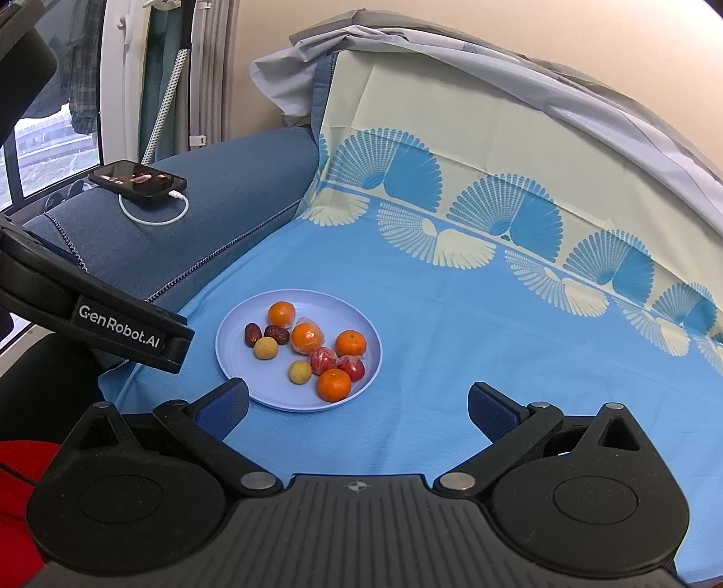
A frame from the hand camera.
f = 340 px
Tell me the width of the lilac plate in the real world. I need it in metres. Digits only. 0.198
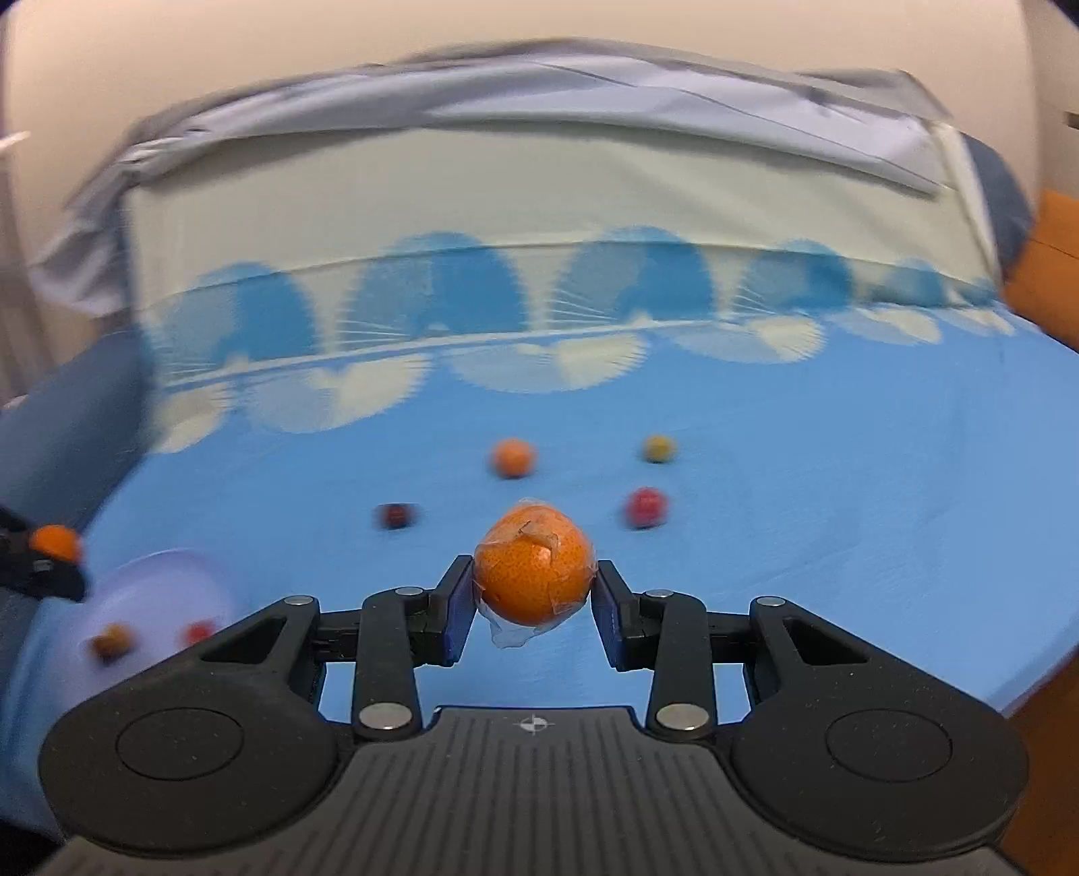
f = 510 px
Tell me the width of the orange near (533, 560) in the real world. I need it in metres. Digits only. 0.031
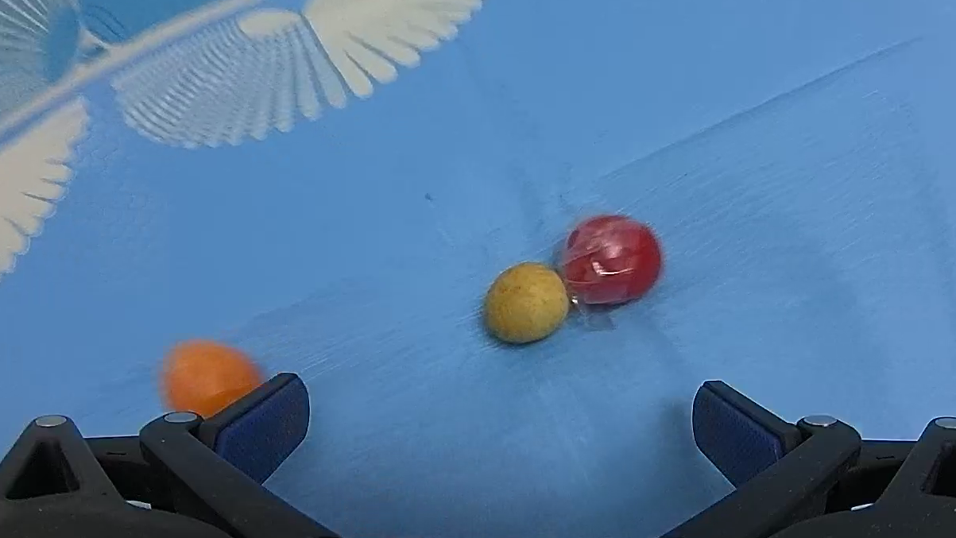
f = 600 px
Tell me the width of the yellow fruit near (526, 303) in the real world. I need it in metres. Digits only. 0.027
